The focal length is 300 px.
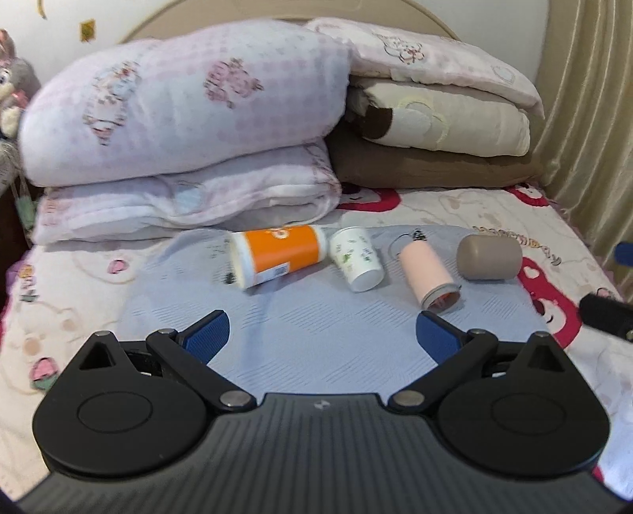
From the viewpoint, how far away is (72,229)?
408 millimetres

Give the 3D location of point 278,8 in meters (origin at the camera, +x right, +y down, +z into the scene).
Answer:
(-0.130, -0.729, 0.686)

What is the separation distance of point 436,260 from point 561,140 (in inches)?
43.22

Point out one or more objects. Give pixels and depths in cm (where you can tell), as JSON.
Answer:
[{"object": "taupe cup", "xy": [489, 258], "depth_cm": 42.2}, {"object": "pink cup", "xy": [429, 275], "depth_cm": 39.7}, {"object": "white leaf-print cup", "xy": [356, 259], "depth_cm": 41.6}, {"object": "curtain", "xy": [594, 119]}, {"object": "orange-and-white cup", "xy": [277, 257], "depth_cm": 40.8}, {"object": "blue-grey cloth", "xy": [325, 328], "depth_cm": 38.9}]

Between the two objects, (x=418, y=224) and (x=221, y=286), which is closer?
(x=221, y=286)

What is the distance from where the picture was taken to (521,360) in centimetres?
6.9

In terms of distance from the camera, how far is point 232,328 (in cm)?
37.6

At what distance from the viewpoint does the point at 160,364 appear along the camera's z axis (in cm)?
8.1

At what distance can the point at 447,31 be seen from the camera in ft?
2.522

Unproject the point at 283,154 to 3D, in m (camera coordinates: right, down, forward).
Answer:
(-0.065, -0.161, 0.501)

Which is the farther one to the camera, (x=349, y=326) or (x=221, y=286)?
(x=221, y=286)

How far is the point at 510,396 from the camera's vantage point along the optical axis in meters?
0.054

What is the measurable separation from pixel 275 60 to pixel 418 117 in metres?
0.321

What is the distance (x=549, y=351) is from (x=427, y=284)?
327mm

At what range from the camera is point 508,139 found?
61.1cm

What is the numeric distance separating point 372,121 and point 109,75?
0.516m

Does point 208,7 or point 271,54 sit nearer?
point 271,54

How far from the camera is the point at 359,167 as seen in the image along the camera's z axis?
2.020 feet
